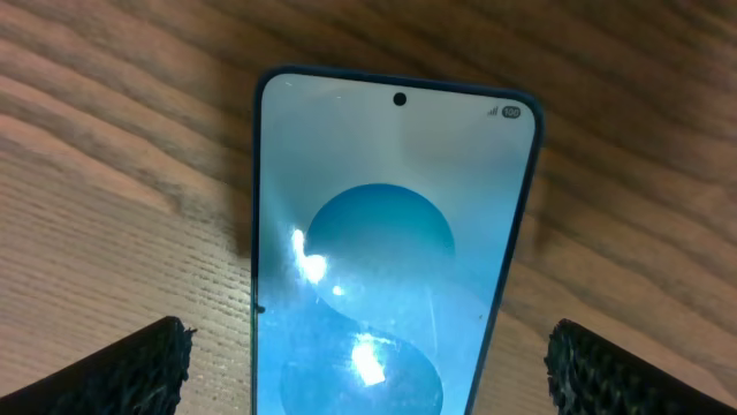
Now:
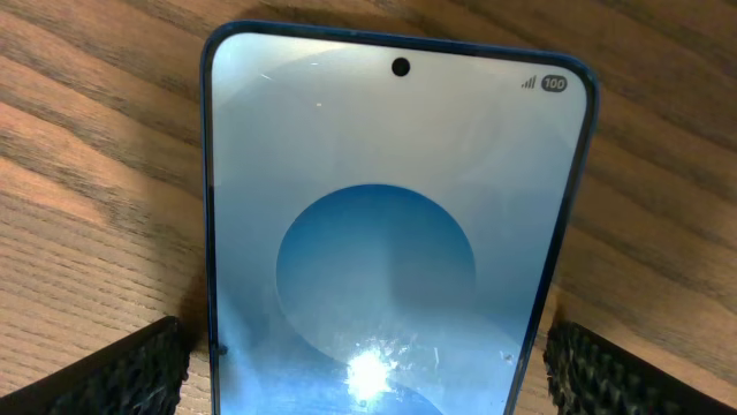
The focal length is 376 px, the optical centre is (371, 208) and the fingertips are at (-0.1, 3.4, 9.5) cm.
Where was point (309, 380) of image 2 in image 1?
[327, 334]
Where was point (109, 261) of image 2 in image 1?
[173, 240]
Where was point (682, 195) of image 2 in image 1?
[612, 194]
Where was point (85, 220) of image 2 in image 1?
[156, 209]
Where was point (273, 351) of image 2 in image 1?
[300, 311]
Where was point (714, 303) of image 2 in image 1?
[642, 278]
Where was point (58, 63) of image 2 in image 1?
[144, 91]
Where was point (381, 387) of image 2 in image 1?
[383, 340]
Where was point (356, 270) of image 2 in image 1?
[364, 248]
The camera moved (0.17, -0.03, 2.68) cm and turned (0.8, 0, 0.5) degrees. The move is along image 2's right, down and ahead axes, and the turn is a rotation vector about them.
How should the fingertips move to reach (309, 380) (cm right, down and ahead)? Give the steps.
Match in image 1: (327, 334)
Lens distortion: small
With the camera's turn undone = (327, 334) rotated by (-0.8, 0, -0.5) degrees = (328, 340)
Parallax in y = 340 - 380 = -40 px
Pixels from centre = 340 - 208 = 132 px
Depth = (focal length * move down - pixels from centre * move ahead) / parallax = (376 * (-0.03) - 132 * 2.68) / (-40) = (-11.28 - 353.76) / (-40) = -365.04 / (-40) = 9.1 cm
Right of the camera = (x - centre x) * depth / focal length = (309 - 371) * 9.1 / 376 = -1.5 cm
Down from the camera = (y - centre y) * depth / focal length = (380 - 208) * 9.1 / 376 = 4.2 cm
Offset = (right, down, depth) - fingertips = (-1.5, 4.2, 9.1) - (-0.1, 3.4, 9.5) = (-1.4, 0.8, -0.4) cm
Is that point where the fingertips would close? yes
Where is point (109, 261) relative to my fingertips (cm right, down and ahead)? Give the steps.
Match in image 1: (173, 240)
Lens distortion: small
With the camera's turn undone = (173, 240) rotated by (-0.8, 0, -0.5) degrees = (173, 247)
Parallax in x = 173 - 109 = 64 px
Pixels from centre = 173 - 371 = -198 px
Depth = (focal length * move right - pixels from centre * move ahead) / parallax = (376 * 0.17 - (-198) * 2.68) / 64 = (63.92 - (-530.64)) / 64 = 594.56 / 64 = 9.3 cm
Right of the camera = (x - centre x) * depth / focal length = (109 - 371) * 9.3 / 376 = -6.5 cm
Down from the camera = (y - centre y) * depth / focal length = (261 - 208) * 9.3 / 376 = 1.3 cm
Offset = (right, down, depth) - fingertips = (-6.5, 1.3, 9.3) - (-0.1, 3.4, 9.5) = (-6.4, -2.1, -0.2) cm
Is that point where the fingertips would close? no
